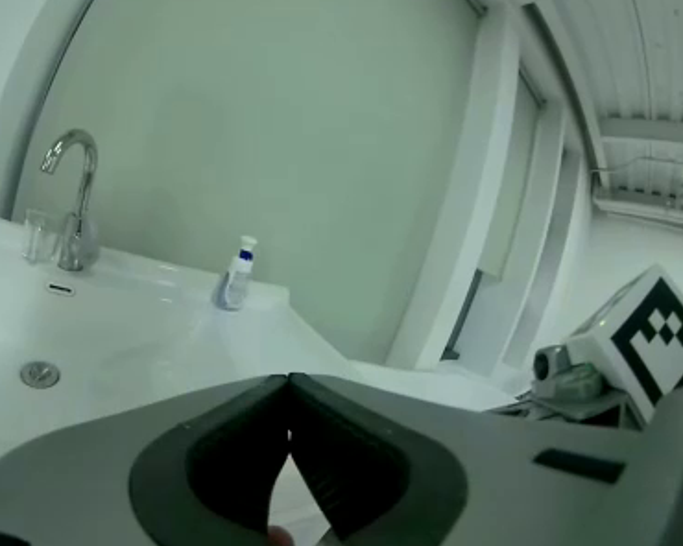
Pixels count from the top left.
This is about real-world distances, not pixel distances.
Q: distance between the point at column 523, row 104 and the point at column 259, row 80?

It comes to 201.5 centimetres.

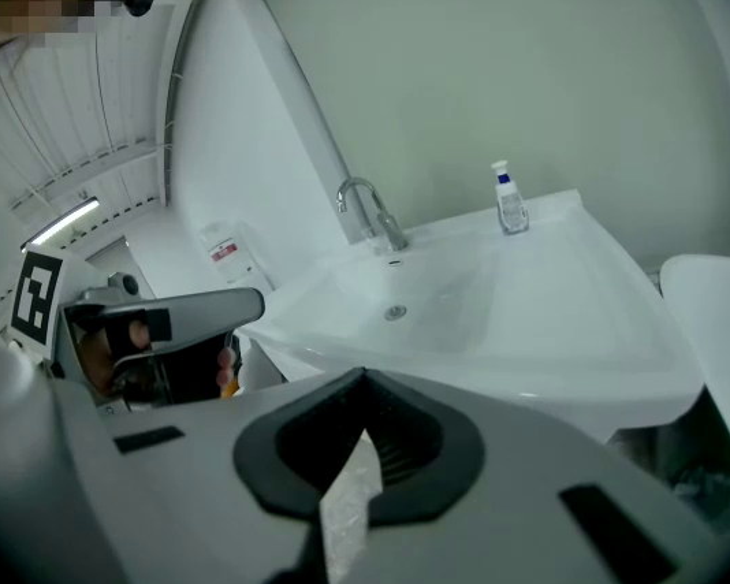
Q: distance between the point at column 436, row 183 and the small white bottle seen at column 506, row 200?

It comes to 33.2 centimetres.

